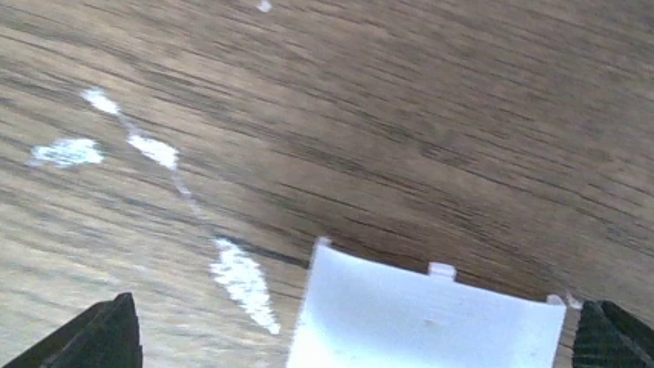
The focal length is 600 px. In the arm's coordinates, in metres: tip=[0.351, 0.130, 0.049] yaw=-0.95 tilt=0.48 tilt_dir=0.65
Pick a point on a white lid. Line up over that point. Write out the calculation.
White lid: at (423, 350)
Spot straight below the gripper: (382, 294)
Error right in the image: about 0.008 m
Error up in the image: about -0.011 m
Image right, in the arm's axes = (cos(yaw), sin(yaw)) = (cos(-0.95), sin(-0.95)) = (0.582, -0.813)
Image up, in the arm's axes = (-sin(yaw), cos(yaw)) = (0.813, 0.582)
Move = error right * image right + error up * image up = 0.008 * (0.582, -0.813) + (-0.011) * (0.813, 0.582) = (-0.004, -0.013) m
New position = tip + move = (0.351, 0.130) + (-0.004, -0.013) = (0.347, 0.117) m
Length of the move = sqrt((-0.004)^2 + (-0.013)^2) = 0.014 m
Lined up before the move (within 0.02 m)? 0.014 < 0.02, so yes
